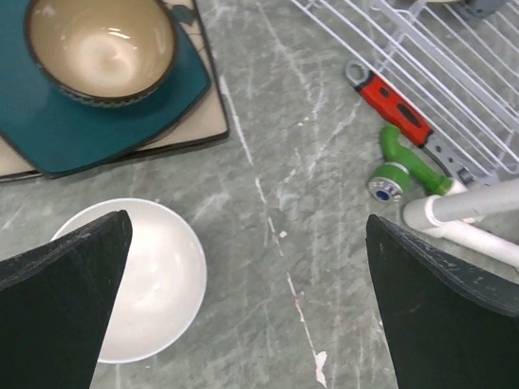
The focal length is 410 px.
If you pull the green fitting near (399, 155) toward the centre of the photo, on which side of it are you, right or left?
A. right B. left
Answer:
B
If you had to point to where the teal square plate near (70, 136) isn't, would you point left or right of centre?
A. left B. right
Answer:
B
